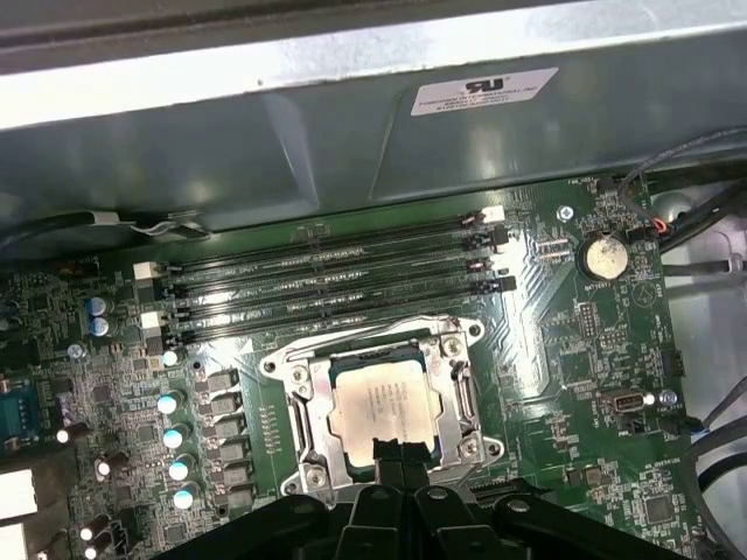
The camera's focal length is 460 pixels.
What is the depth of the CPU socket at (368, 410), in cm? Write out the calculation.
Actual size ~ 8.3 cm
Edge pixels: (292, 424), (473, 392)
Apparent size = sqrt((473 - 292)**2 + (424 - 392)**2) = 184 px
Depth = focal length * actual size / apparent size = 460 * 8.3 / 184 = 20.8 cm
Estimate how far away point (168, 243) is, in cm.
20.7
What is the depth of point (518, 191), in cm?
21.8
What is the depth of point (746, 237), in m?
0.24
